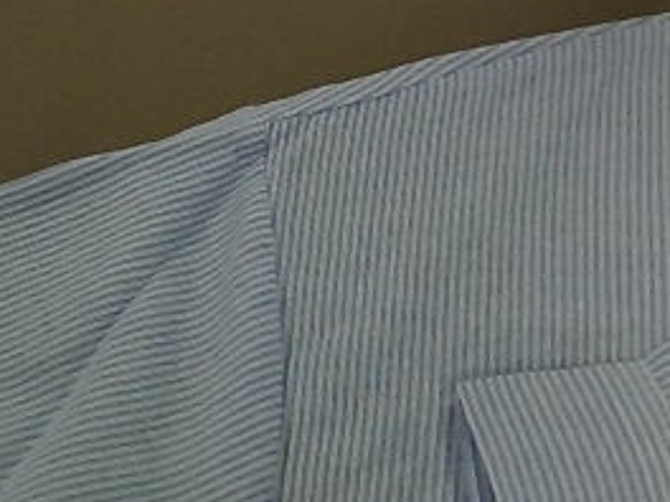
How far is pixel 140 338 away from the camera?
0.981ft

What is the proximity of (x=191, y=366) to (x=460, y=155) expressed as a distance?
0.299ft

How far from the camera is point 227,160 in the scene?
0.32 m

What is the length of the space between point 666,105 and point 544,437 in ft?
0.33

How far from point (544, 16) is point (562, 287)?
8.4cm

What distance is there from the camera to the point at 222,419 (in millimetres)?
286

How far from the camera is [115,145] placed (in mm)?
329

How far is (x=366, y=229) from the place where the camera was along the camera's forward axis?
0.31 m

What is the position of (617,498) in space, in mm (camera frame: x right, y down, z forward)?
(63, 56, 273)

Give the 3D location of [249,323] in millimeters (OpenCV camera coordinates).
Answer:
(-22, 18, 297)

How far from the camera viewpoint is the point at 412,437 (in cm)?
28.5

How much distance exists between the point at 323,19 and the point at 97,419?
0.14 meters

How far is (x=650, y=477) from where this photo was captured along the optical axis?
274 mm

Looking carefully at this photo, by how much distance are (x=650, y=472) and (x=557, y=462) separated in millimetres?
20

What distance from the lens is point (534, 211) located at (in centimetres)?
31.0

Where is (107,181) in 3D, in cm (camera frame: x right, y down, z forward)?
(-6.3, -1.9, 32.1)

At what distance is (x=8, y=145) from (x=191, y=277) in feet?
0.24

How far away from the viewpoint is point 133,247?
0.31 metres
